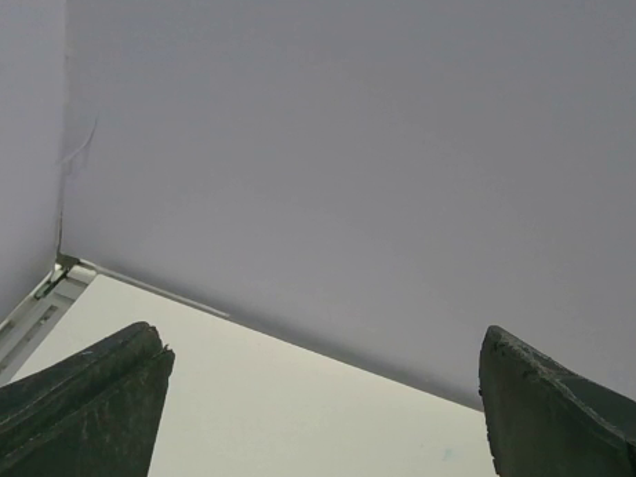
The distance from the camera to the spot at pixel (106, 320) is 64.5 centimeters.
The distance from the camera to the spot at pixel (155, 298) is 69.0 centimeters.
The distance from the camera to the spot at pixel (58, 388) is 9.9 centimeters.
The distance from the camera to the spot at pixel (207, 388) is 61.3 centimeters.
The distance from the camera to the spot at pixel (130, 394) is 12.2 centimeters.
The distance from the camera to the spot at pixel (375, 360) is 70.0 centimeters.
